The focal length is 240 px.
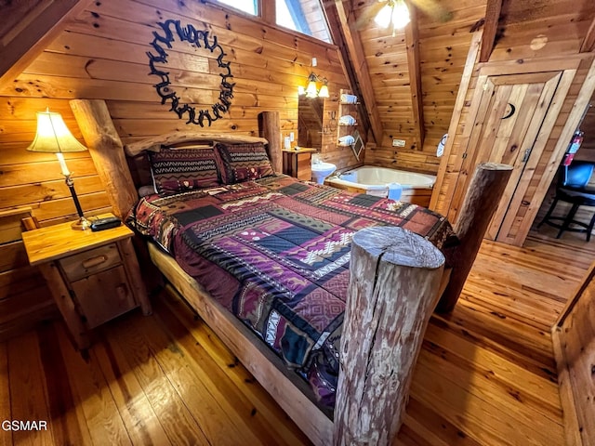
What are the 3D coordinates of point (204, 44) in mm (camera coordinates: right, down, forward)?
(-809, -1566, 2078)

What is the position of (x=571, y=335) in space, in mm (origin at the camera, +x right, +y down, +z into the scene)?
(1602, 661, 1390)

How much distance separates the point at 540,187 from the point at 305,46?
3033 mm

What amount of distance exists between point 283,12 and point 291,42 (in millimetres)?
295

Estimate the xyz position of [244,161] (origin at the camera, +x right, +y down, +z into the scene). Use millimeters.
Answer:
(-515, -595, 2287)

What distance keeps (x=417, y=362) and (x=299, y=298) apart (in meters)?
1.02

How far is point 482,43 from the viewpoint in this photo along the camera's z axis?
241 cm

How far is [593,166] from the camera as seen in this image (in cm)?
279

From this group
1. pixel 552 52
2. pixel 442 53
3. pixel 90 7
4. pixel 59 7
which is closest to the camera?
pixel 59 7

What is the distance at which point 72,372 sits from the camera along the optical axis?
1.30 metres

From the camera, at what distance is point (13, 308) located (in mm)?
1500

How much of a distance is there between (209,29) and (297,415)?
281 cm

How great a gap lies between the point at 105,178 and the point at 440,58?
3.73 meters

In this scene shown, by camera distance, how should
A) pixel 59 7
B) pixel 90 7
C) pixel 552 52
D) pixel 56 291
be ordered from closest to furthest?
pixel 59 7 < pixel 56 291 < pixel 90 7 < pixel 552 52

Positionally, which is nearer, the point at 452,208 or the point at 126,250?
the point at 126,250

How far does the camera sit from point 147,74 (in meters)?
1.84

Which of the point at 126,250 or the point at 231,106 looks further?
the point at 231,106

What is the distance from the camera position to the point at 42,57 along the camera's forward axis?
1405mm

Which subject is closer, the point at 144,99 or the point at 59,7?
the point at 59,7

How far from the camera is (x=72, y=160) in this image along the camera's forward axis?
1618 millimetres

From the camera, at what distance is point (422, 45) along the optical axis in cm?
286

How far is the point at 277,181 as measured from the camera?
2.33m

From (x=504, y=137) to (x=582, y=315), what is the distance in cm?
191
